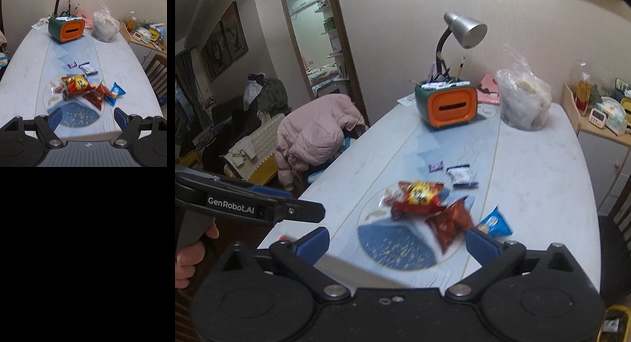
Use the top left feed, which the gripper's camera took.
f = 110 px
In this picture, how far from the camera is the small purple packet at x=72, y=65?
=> Roughly 0.543 meters.
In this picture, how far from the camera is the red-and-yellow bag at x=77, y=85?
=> Roughly 0.405 meters.
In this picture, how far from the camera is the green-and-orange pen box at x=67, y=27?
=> Roughly 0.581 meters.
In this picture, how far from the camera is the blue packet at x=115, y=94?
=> Roughly 0.449 meters.
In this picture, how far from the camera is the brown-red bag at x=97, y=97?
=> Roughly 0.411 meters.
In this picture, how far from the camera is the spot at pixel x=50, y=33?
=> Roughly 0.633 meters.
